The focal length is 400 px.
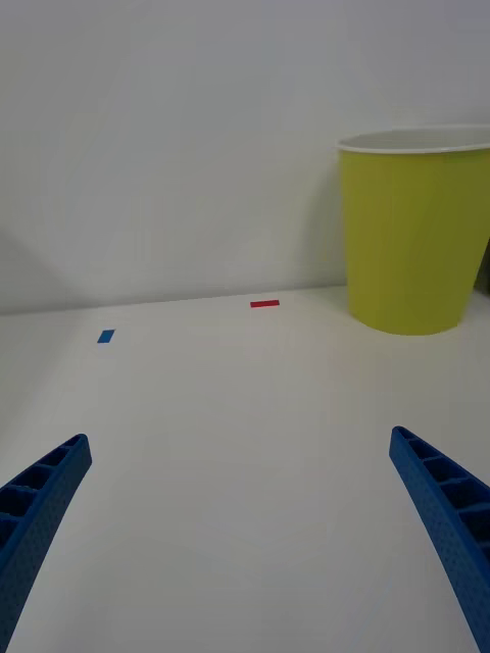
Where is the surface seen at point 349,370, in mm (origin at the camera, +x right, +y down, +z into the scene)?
(125, 50, 472)

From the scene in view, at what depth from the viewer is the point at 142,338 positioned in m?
0.581

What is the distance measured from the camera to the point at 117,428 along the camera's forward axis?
1.390ft

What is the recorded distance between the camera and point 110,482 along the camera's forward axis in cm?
36.3

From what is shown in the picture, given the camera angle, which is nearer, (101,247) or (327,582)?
(327,582)

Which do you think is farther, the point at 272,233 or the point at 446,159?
the point at 272,233

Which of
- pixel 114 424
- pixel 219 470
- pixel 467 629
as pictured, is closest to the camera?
pixel 467 629

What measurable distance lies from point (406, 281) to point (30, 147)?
540 millimetres

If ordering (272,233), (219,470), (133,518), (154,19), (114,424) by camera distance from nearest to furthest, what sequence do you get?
(133,518) → (219,470) → (114,424) → (154,19) → (272,233)

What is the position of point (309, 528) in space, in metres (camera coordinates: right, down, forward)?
(0.051, 0.154, 0.308)

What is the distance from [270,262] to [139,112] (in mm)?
283

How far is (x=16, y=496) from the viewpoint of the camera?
11.0 centimetres

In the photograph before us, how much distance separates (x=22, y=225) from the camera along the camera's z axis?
0.615 metres

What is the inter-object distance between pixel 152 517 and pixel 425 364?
0.339 meters

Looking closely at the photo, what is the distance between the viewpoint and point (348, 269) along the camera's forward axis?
552 millimetres

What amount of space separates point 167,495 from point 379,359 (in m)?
0.288

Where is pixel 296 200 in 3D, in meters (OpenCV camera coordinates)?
(0.079, -0.191, 0.598)

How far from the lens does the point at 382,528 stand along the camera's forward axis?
30.2cm

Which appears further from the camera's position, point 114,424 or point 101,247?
point 101,247

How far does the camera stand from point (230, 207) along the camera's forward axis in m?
0.602

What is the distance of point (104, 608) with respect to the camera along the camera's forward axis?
0.272 metres

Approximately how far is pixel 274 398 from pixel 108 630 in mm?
250

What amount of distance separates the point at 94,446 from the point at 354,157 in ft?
1.353
